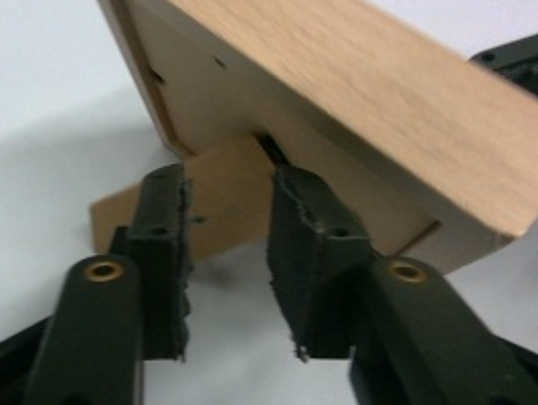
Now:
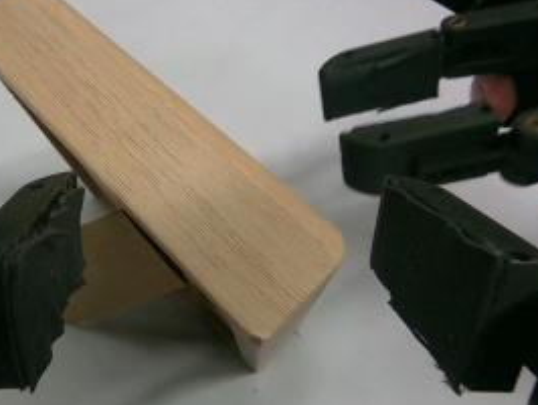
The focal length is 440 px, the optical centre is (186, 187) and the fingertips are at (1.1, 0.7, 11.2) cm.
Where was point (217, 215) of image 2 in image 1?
[430, 107]
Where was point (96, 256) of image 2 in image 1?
[208, 192]
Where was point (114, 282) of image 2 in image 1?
[229, 219]
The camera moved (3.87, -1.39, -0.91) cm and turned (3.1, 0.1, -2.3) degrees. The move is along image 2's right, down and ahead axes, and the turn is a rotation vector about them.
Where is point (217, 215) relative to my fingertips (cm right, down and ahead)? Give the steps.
Match in image 1: (430, 107)
Lens distortion: small
Corrected for the turn = (430, 107) rotated by (-3.1, -0.1, 2.3) degrees = (430, 141)
Disparity in x = 430 - 217 = 213 px
Pixels from centre = 430 - 186 = 244 px
Depth = (focal length * move right - pixels from centre * move ahead) / disparity = (440 * 3.87 - 244 * (-0.91)) / 213 = (1702.8 - (-222.04)) / 213 = 1924.84 / 213 = 9.0 cm
Right of the camera = (x - centre x) * depth / focal length = (217 - 186) * 9.0 / 440 = 0.6 cm
Down from the camera = (y - centre y) * depth / focal length = (215 - 187) * 9.0 / 440 = 0.6 cm
Offset = (right, down, depth) - fingertips = (0.6, 0.6, 9.0) - (1.1, 0.7, 11.2) = (-0.5, -0.1, -2.2) cm
If I closed now, would that point be between the fingertips? yes
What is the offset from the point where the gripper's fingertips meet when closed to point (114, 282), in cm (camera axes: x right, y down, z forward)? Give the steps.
Match in image 1: (229, 219)
Lens distortion: small
Corrected for the turn = (229, 219) rotated by (-3.1, -0.1, 2.3) degrees = (227, 245)
Disparity in x = 227 - 114 = 113 px
Pixels from centre = 227 - 186 = 41 px
Depth = (focal length * move right - pixels from centre * move ahead) / disparity = (440 * 3.87 - 41 * (-0.91)) / 113 = (1702.8 - (-37.31)) / 113 = 1740.11 / 113 = 15.4 cm
Right of the camera = (x - centre x) * depth / focal length = (114 - 186) * 15.4 / 440 = -2.5 cm
Down from the camera = (y - centre y) * depth / focal length = (282 - 187) * 15.4 / 440 = 3.3 cm
Offset = (right, down, depth) - fingertips = (-2.5, 3.3, 15.4) - (1.1, 0.7, 11.2) = (-3.6, 2.6, 4.2) cm
If I closed now, would that point be between the fingertips? no
